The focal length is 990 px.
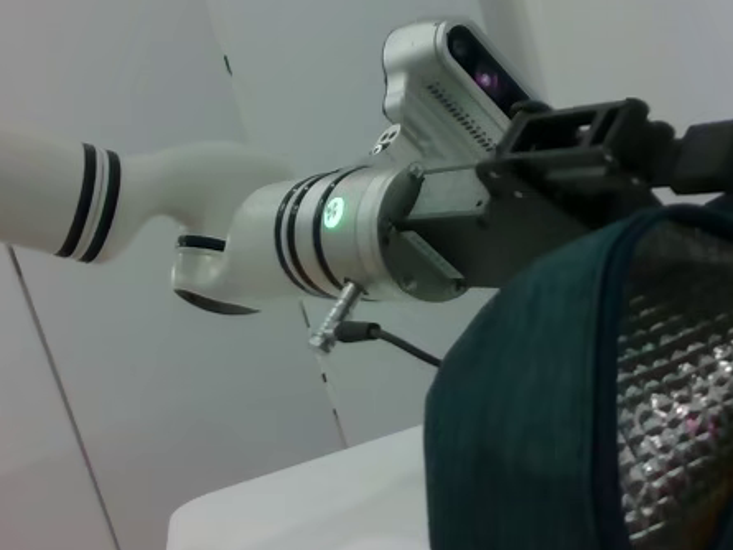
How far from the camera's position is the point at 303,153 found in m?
1.515

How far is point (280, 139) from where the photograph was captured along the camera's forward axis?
4.966ft

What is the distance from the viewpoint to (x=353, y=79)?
58.55 inches

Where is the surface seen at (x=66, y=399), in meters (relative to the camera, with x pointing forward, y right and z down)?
(1.638, -0.490, 0.204)

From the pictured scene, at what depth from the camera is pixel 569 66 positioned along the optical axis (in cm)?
128.4

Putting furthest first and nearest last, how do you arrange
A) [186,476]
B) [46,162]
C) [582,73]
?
[186,476] > [582,73] > [46,162]

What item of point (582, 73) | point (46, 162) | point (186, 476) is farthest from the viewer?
point (186, 476)

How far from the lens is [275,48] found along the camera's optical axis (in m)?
1.488

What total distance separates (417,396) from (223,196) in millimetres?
1129

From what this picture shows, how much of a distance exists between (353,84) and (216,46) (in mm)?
215

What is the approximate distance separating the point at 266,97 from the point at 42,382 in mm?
592

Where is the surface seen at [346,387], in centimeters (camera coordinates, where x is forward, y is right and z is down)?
(168.1, -3.3, 19.1)

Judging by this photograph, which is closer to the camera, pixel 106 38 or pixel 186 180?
pixel 186 180

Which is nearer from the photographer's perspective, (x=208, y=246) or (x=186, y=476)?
(x=208, y=246)

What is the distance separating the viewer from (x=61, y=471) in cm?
165.7

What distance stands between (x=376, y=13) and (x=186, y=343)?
2.006 ft

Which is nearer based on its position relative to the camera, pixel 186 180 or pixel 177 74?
pixel 186 180

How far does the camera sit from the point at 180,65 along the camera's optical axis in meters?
1.511

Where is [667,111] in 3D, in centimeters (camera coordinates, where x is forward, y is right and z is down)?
(103.6, 31.2, -16.9)

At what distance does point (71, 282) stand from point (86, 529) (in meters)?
0.421

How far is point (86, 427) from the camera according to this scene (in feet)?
5.418

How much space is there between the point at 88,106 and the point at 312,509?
1.021m

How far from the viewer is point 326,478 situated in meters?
0.722
